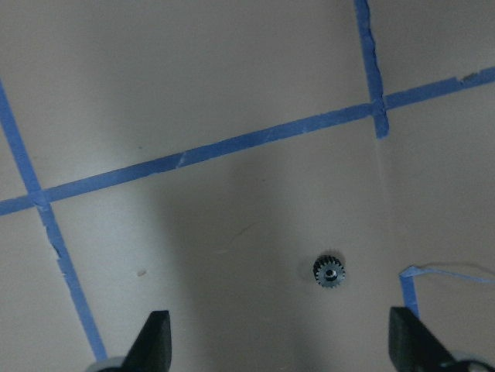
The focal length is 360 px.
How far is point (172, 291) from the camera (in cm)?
26.8
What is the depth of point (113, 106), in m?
0.239
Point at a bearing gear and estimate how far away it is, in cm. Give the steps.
Location: (329, 271)
Opposite edges: (313, 271), (344, 271)
Apparent span = 344 - 313 = 31 px
True span ≈ 2.2 cm
Distance from the camera = focal length · true span / apparent span = 360 · 2.2 / 31 = 25.5 cm
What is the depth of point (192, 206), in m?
0.255
